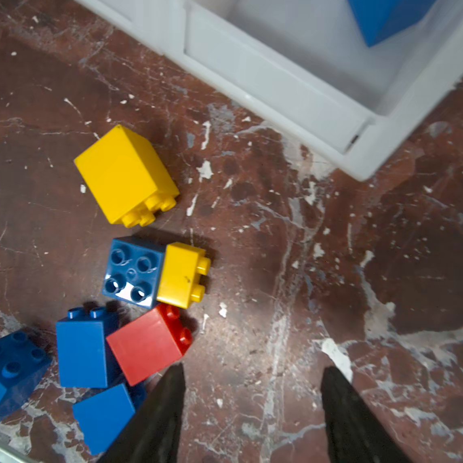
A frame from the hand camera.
The blue brick located at (136, 256) is roughly 3.2 cm across.
The blue brick located at (136, 256) appears at a camera distance of 15.7 cm.
The range from the camera to the yellow lego located at (128, 181) is 14.3 cm.
